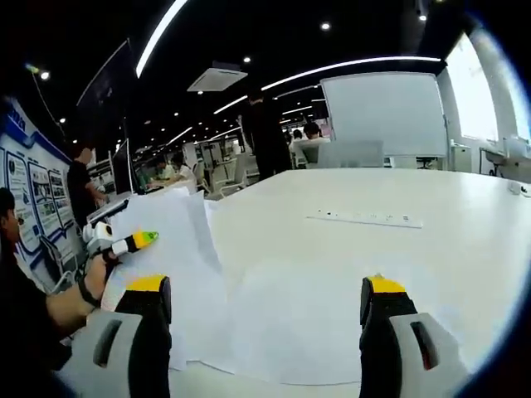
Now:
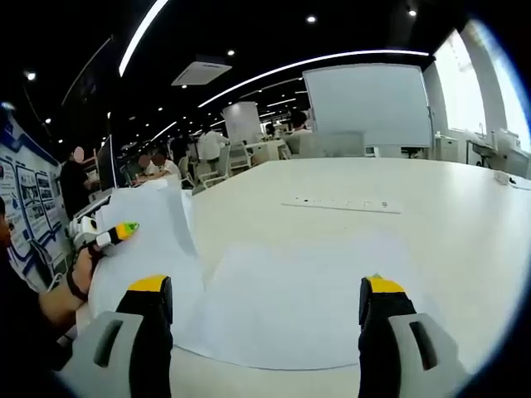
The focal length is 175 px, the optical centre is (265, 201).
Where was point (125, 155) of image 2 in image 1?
[140, 158]
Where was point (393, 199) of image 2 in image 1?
[413, 213]
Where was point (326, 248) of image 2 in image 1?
[350, 263]
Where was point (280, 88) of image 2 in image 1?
[295, 95]
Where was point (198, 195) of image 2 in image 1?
[216, 203]
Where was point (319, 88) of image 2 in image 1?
[336, 96]
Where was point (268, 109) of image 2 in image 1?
[283, 116]
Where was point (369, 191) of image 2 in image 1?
[389, 205]
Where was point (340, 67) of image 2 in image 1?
[356, 75]
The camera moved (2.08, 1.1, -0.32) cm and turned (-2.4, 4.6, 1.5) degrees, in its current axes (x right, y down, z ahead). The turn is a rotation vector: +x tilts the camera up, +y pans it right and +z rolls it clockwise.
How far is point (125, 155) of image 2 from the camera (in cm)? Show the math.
Same point in image 1: (140, 158)
Lens distortion: too large to triangulate
Depth ≈ 391.5 cm
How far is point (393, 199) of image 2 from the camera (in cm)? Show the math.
Same point in image 1: (413, 213)
Lens distortion: too large to triangulate
Depth ≈ 34.7 cm
